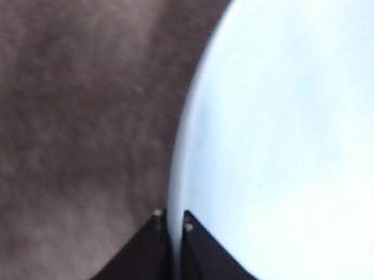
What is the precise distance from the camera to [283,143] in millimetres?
161

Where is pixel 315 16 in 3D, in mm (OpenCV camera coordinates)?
(42, -40, 161)

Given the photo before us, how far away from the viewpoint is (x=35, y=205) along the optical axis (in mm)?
149

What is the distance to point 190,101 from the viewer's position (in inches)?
5.77

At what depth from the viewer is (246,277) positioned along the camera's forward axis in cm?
9.5

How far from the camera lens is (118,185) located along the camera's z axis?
156 millimetres

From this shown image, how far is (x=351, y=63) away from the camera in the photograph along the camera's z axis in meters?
0.17

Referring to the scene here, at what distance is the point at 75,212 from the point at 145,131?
3.3 cm

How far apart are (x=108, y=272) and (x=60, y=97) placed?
0.07 metres

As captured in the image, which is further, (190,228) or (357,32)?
(357,32)

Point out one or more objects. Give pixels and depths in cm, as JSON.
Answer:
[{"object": "plate", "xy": [339, 105], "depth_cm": 16.9}]

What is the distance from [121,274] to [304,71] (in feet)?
0.32

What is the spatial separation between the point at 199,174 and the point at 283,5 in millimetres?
59

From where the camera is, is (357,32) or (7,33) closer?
(7,33)

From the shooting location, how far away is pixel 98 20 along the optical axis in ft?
0.50

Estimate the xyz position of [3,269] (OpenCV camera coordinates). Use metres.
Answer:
(-0.054, 0.038, 0.146)

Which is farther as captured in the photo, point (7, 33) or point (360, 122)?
point (360, 122)

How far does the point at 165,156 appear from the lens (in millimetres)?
160
